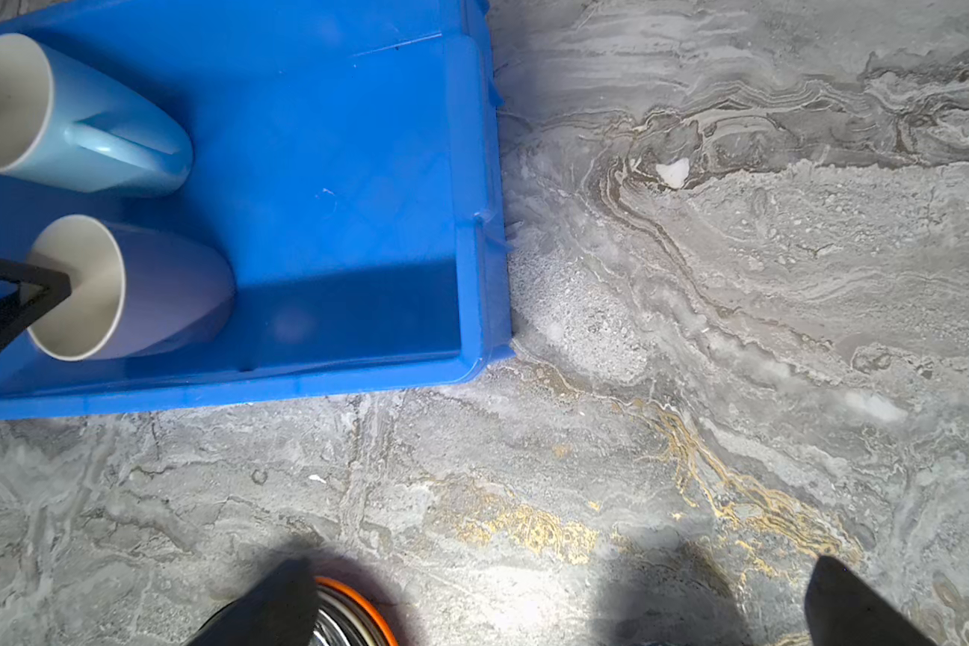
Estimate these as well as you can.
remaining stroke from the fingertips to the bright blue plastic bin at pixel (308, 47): 348 mm
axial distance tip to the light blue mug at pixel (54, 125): 258 mm
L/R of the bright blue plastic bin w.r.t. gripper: left
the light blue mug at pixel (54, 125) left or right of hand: left
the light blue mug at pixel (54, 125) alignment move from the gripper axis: 303 mm left and 40 mm up
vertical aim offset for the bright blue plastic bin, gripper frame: 77 mm up
